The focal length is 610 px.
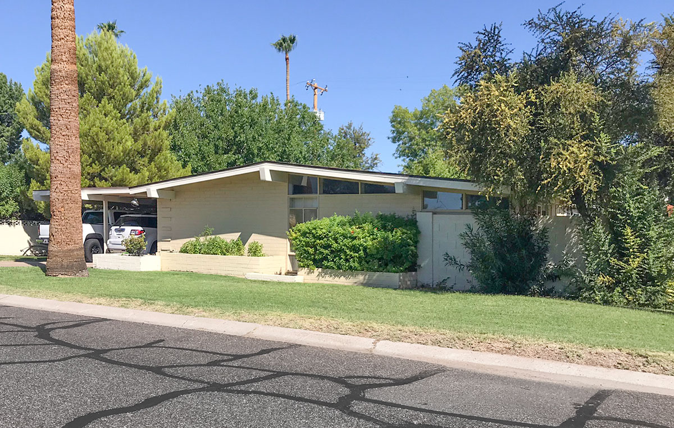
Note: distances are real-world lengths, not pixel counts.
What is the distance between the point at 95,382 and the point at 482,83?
9181mm

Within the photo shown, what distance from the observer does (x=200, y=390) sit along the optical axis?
5.98 meters

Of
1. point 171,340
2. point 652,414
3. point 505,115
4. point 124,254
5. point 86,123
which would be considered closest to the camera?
point 652,414

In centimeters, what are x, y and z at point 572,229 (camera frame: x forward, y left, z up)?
(1370, -527, -34)

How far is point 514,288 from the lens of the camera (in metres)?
13.7

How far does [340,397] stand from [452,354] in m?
2.43

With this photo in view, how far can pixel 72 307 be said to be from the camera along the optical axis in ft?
37.3

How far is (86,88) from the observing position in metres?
26.9

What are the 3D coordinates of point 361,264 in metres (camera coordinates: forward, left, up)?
(15.88, -0.63, -1.31)

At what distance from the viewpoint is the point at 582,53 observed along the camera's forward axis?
13.0m

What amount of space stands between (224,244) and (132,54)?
46.5 ft

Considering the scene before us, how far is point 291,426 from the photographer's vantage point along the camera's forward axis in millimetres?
5008

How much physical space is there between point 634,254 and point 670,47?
5277 mm

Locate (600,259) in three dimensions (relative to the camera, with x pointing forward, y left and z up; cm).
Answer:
(1224, -528, -92)

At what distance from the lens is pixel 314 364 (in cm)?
728

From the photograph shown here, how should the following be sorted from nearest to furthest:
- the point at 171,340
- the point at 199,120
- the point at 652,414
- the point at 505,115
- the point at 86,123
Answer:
1. the point at 652,414
2. the point at 171,340
3. the point at 505,115
4. the point at 86,123
5. the point at 199,120

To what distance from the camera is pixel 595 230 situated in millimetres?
12359

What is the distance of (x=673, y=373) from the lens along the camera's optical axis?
6754 mm

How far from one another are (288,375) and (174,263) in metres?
13.2

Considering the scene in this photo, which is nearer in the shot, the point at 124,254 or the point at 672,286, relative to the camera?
the point at 672,286

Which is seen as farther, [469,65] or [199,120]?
[199,120]

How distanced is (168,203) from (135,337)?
12247mm

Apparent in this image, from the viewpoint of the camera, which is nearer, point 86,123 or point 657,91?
point 657,91
